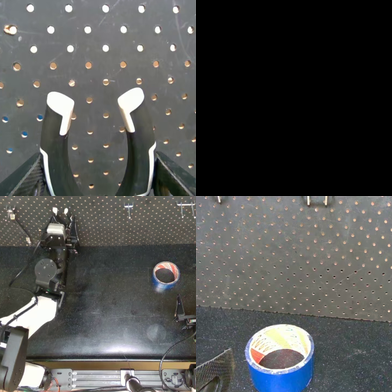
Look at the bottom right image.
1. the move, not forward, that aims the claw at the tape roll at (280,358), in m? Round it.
0.06 m to the left; 0.15 m down.
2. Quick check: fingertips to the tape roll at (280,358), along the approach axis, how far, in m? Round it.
0.13 m.
